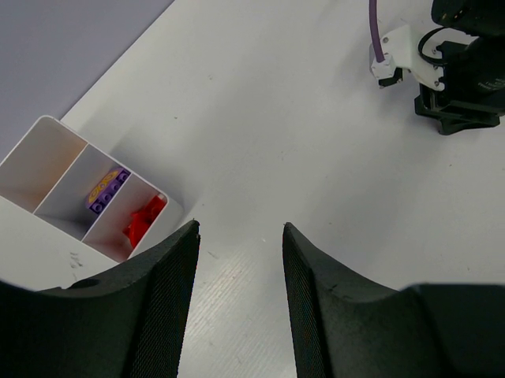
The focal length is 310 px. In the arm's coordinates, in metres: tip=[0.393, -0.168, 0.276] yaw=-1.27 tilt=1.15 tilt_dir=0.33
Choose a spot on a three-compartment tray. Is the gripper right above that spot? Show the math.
Three-compartment tray: pixel (50, 173)
Going straight down, the gripper lands at: (264, 259)
Gap right in the image: about -0.253 m
Gap up in the image: about 0.093 m
Image right, in the arm's axes = (cos(yaw), sin(yaw)) = (cos(-1.27), sin(-1.27)) = (0.296, -0.955)
Image up, in the arm's axes = (-sin(yaw), cos(yaw)) = (0.955, 0.296)
Move = gap right * image right + gap up * image up = -0.253 * (0.296, -0.955) + 0.093 * (0.955, 0.296) = (0.014, 0.269) m
Goal = tip + move = (0.393, -0.168) + (0.014, 0.269) = (0.407, 0.101) m
Length of the move = sqrt(0.014^2 + 0.269^2) = 0.269 m
Lined up (within 0.02 m)? 0.269 >= 0.02, so no
